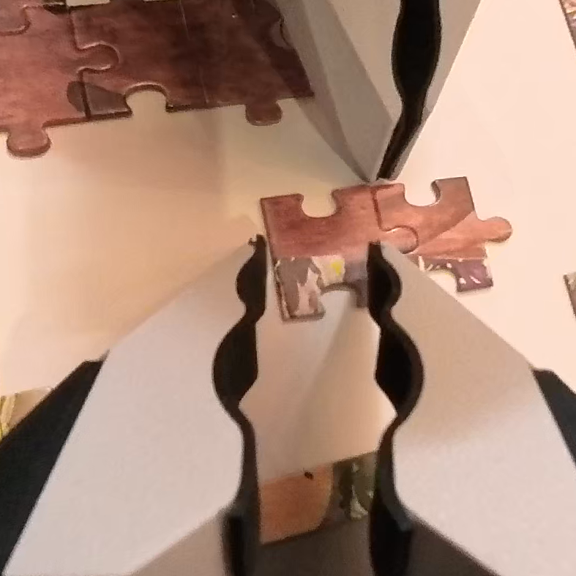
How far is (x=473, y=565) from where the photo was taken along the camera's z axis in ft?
0.209

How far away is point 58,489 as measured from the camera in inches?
2.94

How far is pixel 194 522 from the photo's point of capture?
0.069m

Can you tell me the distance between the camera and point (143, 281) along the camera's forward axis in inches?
6.02

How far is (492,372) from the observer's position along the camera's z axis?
0.296 feet

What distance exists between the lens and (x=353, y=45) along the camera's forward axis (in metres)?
0.128

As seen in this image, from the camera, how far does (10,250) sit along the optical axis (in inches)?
5.90

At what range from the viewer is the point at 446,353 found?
3.73 inches

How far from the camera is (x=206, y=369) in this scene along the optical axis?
93 mm
